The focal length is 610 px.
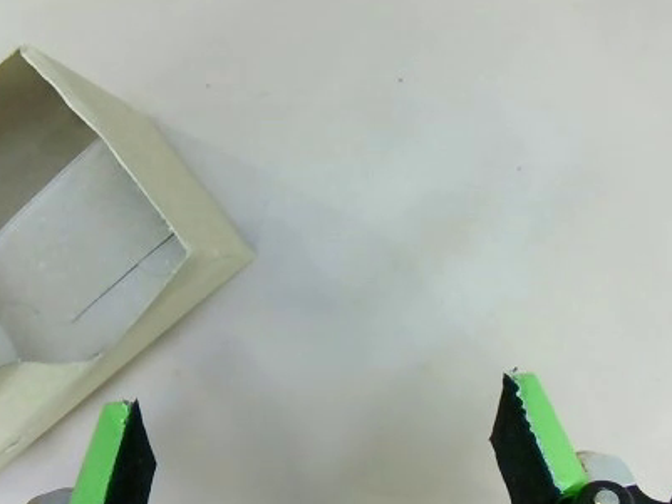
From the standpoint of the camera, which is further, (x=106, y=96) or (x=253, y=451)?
(x=253, y=451)

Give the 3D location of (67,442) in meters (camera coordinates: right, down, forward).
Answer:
(-0.117, 0.084, 0.240)

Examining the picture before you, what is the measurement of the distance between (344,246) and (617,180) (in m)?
0.117

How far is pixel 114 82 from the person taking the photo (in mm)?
248

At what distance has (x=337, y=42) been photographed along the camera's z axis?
243 millimetres

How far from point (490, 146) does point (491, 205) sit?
0.024 metres

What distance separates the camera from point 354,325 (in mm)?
236

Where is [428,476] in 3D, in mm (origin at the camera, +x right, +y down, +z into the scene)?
(38, 89, 231)

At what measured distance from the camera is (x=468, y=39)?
9.43 inches

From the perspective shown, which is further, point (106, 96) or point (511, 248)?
point (511, 248)

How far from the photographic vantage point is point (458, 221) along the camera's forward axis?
0.773 ft

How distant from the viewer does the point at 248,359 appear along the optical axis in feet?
0.780

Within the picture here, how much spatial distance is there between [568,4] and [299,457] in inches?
8.78

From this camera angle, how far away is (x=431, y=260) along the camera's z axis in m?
0.236

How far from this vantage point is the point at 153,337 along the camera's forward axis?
0.225 metres

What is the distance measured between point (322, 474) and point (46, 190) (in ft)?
0.560

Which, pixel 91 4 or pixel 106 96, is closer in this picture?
pixel 106 96

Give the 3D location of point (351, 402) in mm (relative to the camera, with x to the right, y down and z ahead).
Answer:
(6, 59, 234)

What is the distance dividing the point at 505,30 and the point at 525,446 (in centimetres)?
18.2

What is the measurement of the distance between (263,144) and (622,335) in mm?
166

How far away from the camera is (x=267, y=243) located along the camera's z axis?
240 millimetres
